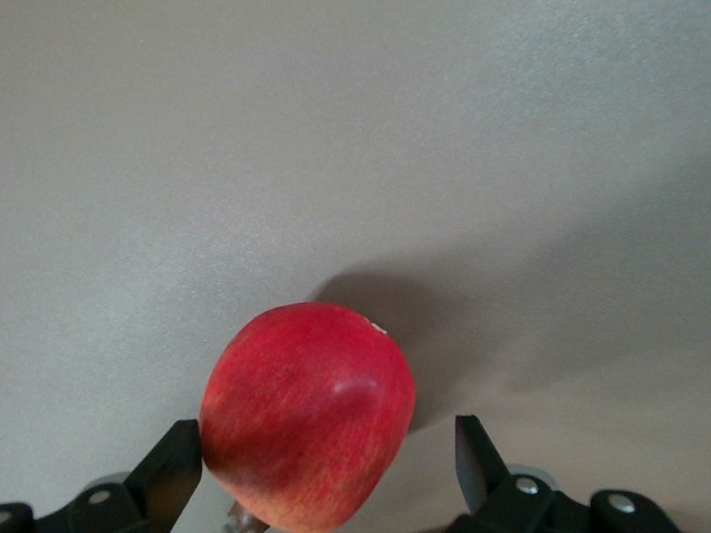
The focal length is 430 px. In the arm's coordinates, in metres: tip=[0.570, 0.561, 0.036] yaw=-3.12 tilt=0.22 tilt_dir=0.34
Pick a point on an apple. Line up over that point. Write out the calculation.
Apple: pixel (304, 411)
Where the gripper would land: (329, 424)
Gap right in the picture ≈ 0.003 m
Gap up in the picture ≈ 0.024 m
Picture right, in the arm's axes = (cos(yaw), sin(yaw)) = (cos(-3.12), sin(-3.12)) = (-1.000, -0.022)
Picture up, in the arm's axes = (-sin(yaw), cos(yaw)) = (0.022, -1.000)
Move = gap right · picture right + gap up · picture up = 0.003 · (-1.000, -0.022) + 0.024 · (0.022, -1.000) = (-0.002, -0.024) m
New position = tip + move = (0.570, 0.561) + (-0.002, -0.024) = (0.568, 0.537) m
Length of the move = √((-0.002)² + (-0.024)²) = 0.024 m
Lined up before moving (within 0.02 m)? 0.024 ≥ 0.02, so no
